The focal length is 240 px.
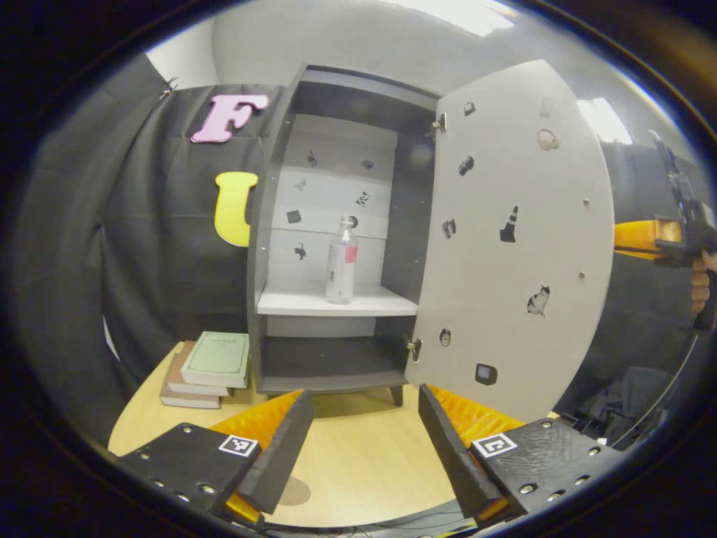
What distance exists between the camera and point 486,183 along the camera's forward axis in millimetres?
344

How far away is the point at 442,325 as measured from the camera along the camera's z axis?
17.32 inches

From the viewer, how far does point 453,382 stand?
1.248ft

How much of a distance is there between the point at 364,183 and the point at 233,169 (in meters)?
0.507

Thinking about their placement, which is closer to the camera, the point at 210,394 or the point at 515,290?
the point at 515,290

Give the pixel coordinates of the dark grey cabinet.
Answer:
(278, 223)

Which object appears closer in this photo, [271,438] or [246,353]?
[271,438]

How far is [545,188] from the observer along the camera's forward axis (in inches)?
9.23

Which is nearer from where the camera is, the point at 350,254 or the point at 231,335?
the point at 350,254

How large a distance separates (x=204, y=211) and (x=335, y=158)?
51.8 cm

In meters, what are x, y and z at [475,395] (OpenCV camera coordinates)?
(0.200, 0.248, 0.322)

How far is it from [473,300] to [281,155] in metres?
0.607

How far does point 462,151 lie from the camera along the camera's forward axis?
394 mm

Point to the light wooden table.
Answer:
(367, 455)

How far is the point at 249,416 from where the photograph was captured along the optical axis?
0.097 metres

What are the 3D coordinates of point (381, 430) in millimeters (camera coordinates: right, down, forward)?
(54, 463, 472)

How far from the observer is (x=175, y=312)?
0.717 metres

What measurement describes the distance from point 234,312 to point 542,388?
929 millimetres

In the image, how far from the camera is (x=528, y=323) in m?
0.259

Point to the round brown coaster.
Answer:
(296, 491)
